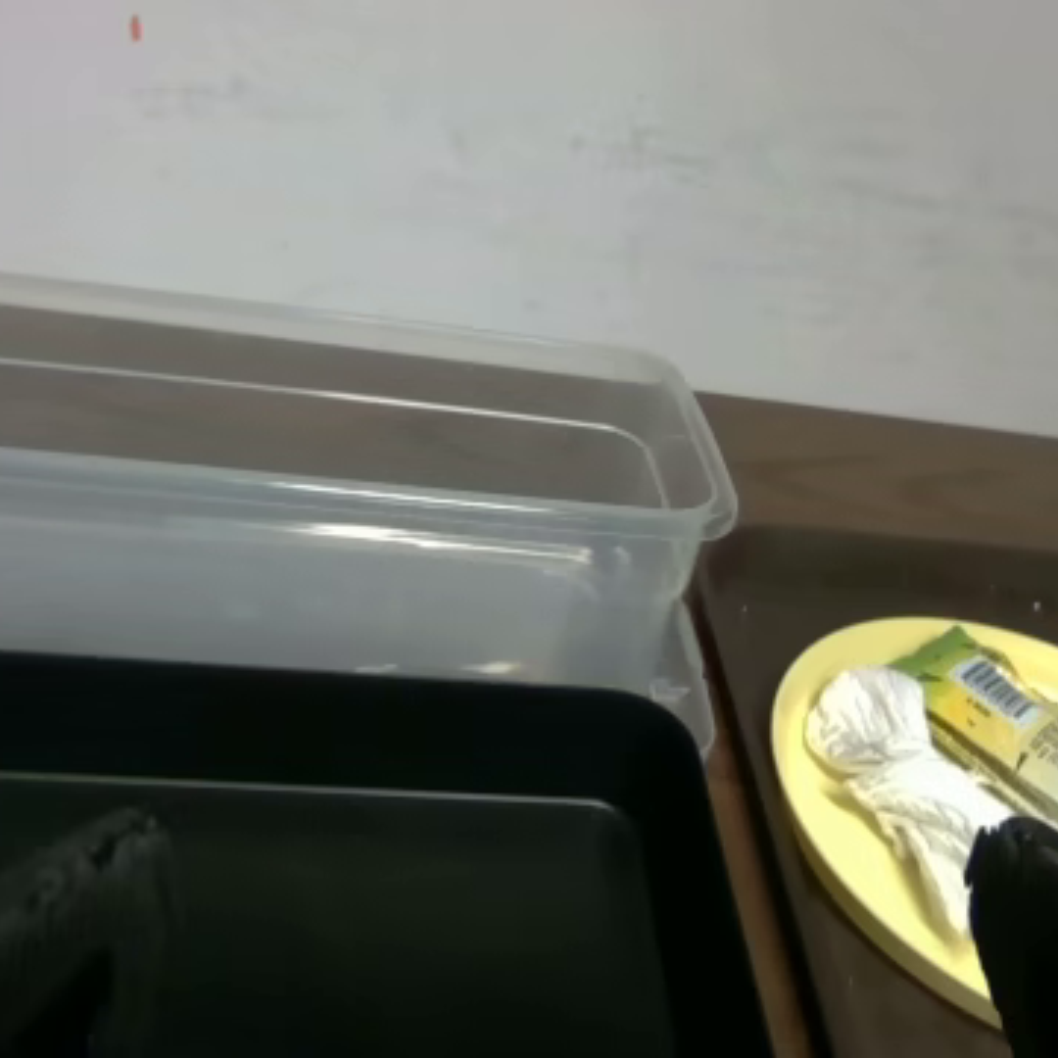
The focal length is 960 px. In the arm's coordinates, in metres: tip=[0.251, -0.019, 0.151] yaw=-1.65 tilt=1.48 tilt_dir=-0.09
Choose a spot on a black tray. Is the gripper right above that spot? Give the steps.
Black tray: pixel (454, 886)
Going straight down, the gripper lands: below the picture
Error right in the picture ~ -0.010 m
Error up in the picture ~ 0.117 m
Picture right, in the arm's axes = (cos(yaw), sin(yaw)) = (cos(-1.65), sin(-1.65)) = (-0.079, -0.997)
Picture up, in the arm's axes = (-sin(yaw), cos(yaw)) = (0.997, -0.079)
Move = error right * picture right + error up * picture up = -0.010 * (-0.079, -0.997) + 0.117 * (0.997, -0.079) = (0.117, 0.001) m
Goal = tip + move = (0.251, -0.019) + (0.117, 0.001) = (0.368, -0.018) m
Distance to move = sqrt(0.117**2 + 0.001**2) = 0.117 m
Lined up (within 0.02 m)? 0.117 >= 0.02, so no
